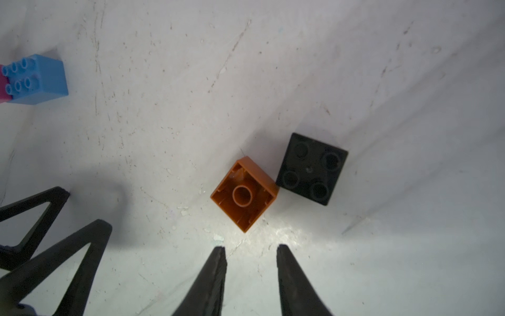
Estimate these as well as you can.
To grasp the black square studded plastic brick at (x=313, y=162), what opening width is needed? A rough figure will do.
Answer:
Something like 0.03 metres.
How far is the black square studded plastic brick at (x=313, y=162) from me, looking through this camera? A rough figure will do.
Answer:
0.10 metres.
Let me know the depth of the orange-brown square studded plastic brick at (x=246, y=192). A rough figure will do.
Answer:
Looks like 0.12 metres.
